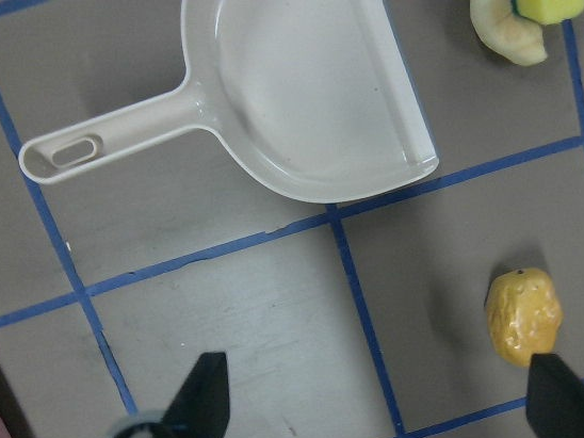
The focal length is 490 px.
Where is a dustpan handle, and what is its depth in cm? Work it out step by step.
Pixel: (60, 155)
Edges: (21, 169), (199, 105)
Size in pixels = √((199 − 21)² + (169 − 105)²) = 189 px
Real size ≈ 15.0 cm
Depth = focal length × real size ÷ size in pixels = 490 × 15.0 ÷ 189 = 38.9 cm
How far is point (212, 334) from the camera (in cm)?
45.1
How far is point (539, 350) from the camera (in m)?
0.43
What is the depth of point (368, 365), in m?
0.46
